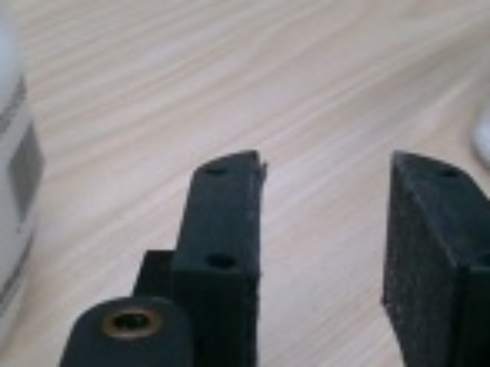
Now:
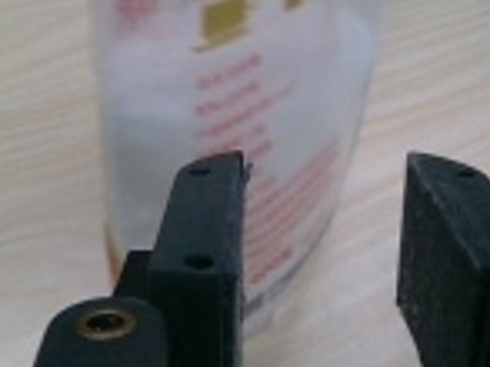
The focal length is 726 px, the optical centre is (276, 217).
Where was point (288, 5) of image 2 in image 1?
out of view
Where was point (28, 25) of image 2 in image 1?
out of view
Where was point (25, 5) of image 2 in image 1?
out of view
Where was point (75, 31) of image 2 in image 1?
out of view
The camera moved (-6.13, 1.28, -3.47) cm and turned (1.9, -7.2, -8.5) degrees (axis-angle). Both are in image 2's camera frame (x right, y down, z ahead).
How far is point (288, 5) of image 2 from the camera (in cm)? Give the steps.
Same point in image 1: out of view, so can't triangulate
Estimated depth ≈ 13.0 cm
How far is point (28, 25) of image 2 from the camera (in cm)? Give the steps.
Same point in image 1: out of view, so can't triangulate
Estimated depth ≈ 30.9 cm
